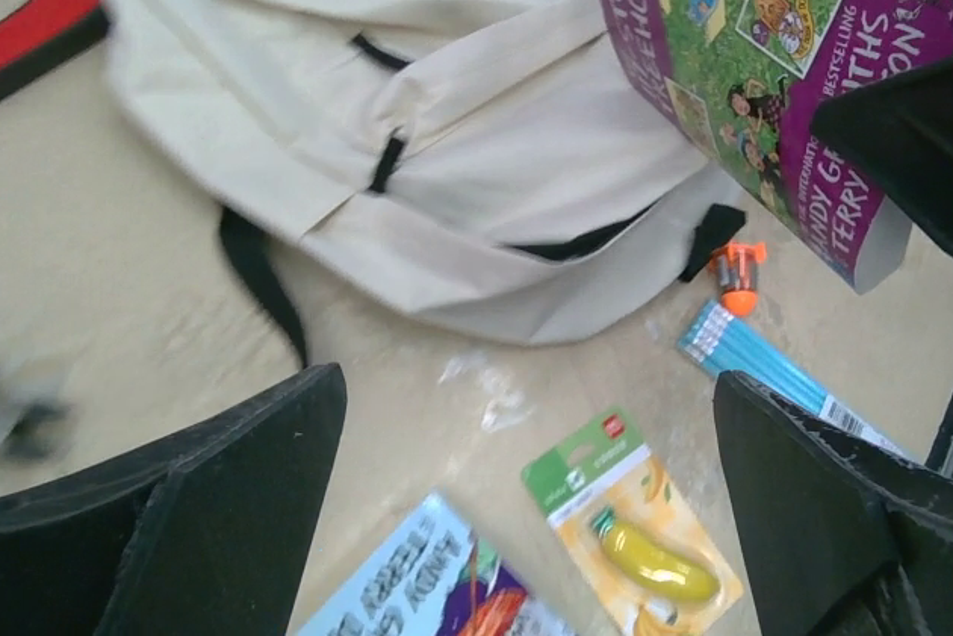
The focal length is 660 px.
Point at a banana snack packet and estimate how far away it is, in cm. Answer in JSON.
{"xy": [657, 571], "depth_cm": 35.7}
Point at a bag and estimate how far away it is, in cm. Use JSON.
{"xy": [474, 173], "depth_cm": 38.1}
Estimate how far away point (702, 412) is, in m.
0.416
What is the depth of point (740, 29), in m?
0.265
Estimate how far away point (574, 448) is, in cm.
38.2
